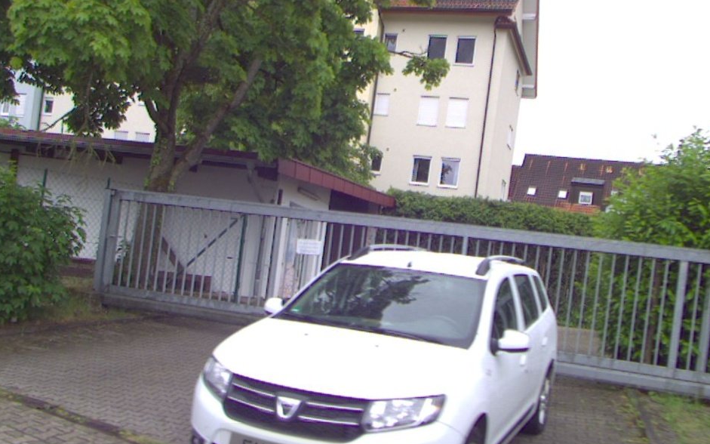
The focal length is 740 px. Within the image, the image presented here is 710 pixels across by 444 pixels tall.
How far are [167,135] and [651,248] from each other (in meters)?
7.12

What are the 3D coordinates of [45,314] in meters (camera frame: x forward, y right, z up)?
(9.40, -3.94, -1.14)

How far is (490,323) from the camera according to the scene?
4.83 meters

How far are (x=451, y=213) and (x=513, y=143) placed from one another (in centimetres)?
1761

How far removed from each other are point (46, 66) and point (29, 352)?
310cm

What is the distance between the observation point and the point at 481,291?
17.9 feet

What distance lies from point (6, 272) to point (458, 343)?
20.3 ft

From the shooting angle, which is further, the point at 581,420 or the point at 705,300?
the point at 705,300

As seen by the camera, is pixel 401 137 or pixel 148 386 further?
pixel 401 137

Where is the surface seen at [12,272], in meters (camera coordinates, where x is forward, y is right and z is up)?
(8.66, -4.01, -0.58)

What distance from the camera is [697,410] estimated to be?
7.81 metres

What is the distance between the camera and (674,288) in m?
8.97

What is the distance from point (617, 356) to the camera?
9.78 meters

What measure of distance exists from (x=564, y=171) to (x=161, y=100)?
5475 cm

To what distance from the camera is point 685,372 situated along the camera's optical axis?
8683mm

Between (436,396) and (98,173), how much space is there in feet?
47.1

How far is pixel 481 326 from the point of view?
4740mm

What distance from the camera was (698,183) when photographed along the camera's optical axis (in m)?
9.00

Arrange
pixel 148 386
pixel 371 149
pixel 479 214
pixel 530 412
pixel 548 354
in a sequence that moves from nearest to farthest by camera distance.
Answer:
1. pixel 530 412
2. pixel 548 354
3. pixel 148 386
4. pixel 479 214
5. pixel 371 149

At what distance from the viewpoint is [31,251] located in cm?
876

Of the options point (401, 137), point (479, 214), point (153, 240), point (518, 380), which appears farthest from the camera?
point (401, 137)

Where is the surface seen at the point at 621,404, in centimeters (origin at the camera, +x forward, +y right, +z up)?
(802, 291, -191)

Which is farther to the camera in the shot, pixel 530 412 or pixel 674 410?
pixel 674 410
